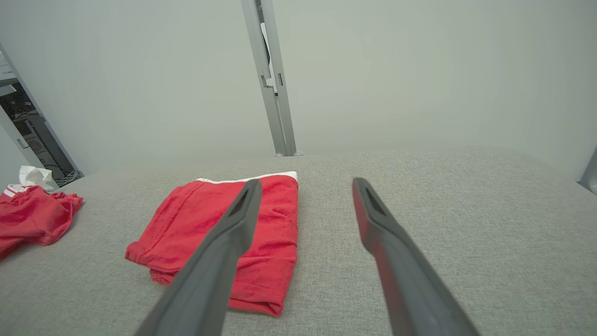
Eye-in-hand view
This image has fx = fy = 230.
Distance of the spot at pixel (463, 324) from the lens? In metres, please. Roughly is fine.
Approximately 0.05 metres
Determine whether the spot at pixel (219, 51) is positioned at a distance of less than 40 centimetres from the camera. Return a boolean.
False
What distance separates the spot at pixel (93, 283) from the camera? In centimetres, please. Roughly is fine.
Approximately 26 centimetres
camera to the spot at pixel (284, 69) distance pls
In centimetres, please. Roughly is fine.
Approximately 67 centimetres
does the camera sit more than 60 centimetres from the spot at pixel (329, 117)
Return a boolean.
True
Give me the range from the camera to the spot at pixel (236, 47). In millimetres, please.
Approximately 667 millimetres
